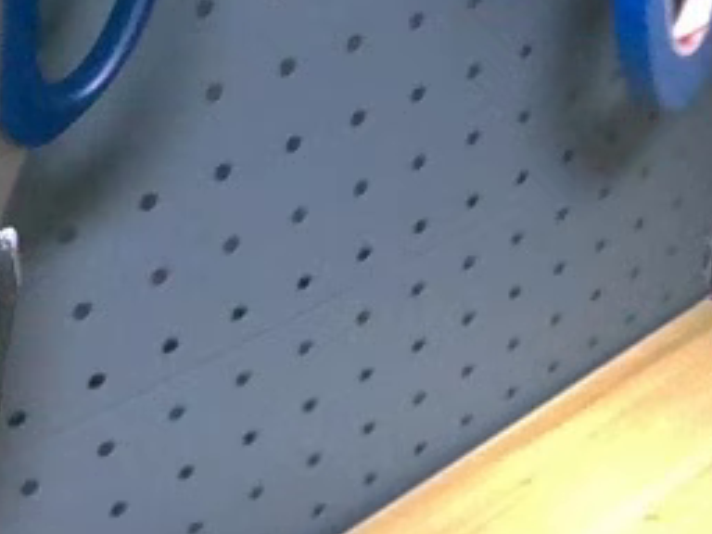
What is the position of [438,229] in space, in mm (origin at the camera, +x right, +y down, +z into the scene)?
(27, -13, 382)

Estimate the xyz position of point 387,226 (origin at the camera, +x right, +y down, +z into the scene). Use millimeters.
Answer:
(10, -14, 364)

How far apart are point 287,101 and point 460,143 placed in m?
0.079

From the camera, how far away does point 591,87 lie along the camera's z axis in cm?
40.4

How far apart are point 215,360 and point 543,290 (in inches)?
5.95

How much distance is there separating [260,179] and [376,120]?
1.74 inches

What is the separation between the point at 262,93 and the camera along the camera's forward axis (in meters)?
0.306

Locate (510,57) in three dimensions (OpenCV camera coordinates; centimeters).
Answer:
(5.1, -7.1, 36.8)

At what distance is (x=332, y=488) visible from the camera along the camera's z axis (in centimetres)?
40.9

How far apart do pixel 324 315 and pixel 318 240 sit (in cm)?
3.0

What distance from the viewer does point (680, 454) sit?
43.1 centimetres

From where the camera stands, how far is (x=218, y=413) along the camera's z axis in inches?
13.95

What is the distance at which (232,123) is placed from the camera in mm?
303

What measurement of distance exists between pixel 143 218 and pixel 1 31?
10.1cm

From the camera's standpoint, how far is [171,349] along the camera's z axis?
0.330m

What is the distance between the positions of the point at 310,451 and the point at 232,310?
0.080 m

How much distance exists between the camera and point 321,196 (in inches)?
13.30

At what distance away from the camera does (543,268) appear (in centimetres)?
43.3
